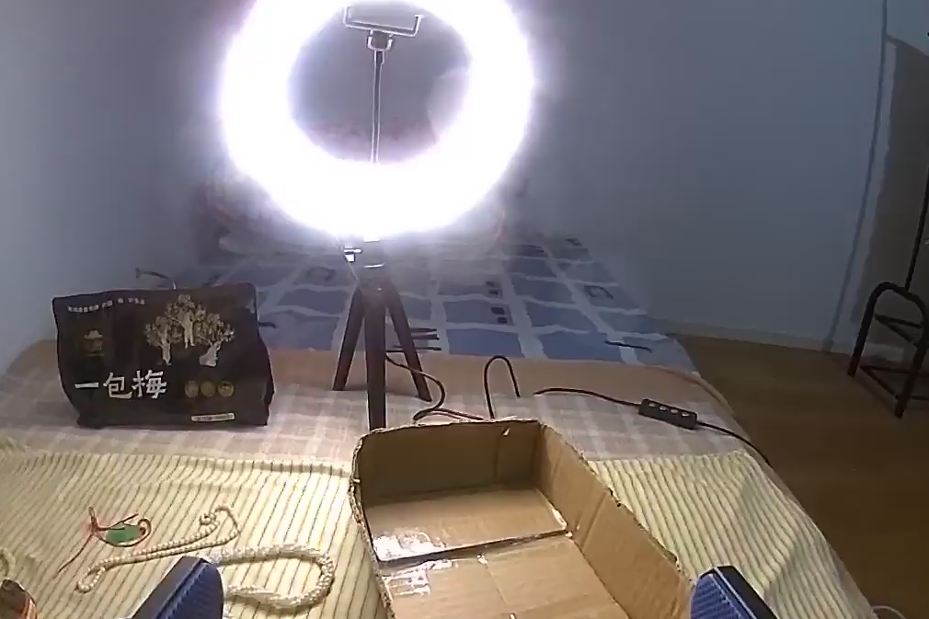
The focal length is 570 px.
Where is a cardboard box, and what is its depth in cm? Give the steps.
Position in the image: (537, 610)
Edge pixels: (386, 609), (643, 528)
Span in the image = sqrt((643 - 386)^2 + (609 - 528)^2) = 269 px
True span ≈ 18.4 cm
Depth = focal length * true span / span in the image = 570 * 18.4 / 269 = 39.0 cm
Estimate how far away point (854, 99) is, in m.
1.492
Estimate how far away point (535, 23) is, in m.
1.462
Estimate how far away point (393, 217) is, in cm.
51.3
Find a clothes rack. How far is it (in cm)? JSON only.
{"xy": [915, 332], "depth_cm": 147.9}
